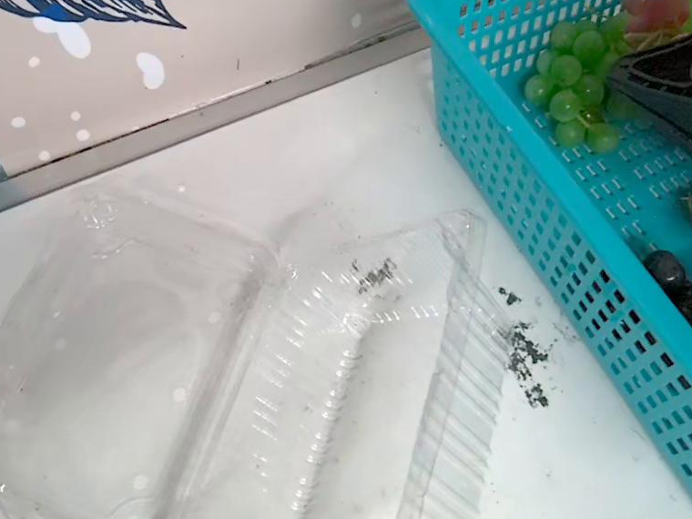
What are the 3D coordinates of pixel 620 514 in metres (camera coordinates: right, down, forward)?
(0.136, 0.119, 0.327)

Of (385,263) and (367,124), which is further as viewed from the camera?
(367,124)

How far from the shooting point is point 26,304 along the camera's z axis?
0.34 meters

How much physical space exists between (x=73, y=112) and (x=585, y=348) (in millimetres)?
349

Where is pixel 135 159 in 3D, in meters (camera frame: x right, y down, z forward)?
(-0.144, -0.064, 0.405)

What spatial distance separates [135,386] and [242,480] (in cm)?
7.5

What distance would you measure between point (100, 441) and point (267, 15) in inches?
11.11

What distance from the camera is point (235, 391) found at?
1.094ft

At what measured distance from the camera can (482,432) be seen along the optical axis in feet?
1.11

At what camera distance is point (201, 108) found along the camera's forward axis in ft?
1.45

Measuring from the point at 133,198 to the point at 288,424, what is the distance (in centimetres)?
16.7

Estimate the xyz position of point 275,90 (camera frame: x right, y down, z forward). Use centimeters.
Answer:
(-5.4, -11.8, 44.8)

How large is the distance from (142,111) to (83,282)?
0.13 meters

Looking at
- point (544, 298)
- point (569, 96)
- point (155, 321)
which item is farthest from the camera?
point (569, 96)

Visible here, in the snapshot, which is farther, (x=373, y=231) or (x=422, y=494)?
(x=373, y=231)

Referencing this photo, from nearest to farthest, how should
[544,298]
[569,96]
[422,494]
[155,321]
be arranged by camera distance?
[422,494] < [155,321] < [544,298] < [569,96]

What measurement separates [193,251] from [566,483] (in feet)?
0.78

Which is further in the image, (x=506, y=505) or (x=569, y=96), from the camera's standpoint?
(x=569, y=96)

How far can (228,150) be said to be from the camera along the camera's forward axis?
1.333ft

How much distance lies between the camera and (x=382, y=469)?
32.4 centimetres

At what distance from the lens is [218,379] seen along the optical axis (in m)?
0.34

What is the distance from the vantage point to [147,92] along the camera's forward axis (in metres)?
0.41

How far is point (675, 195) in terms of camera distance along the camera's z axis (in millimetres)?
422
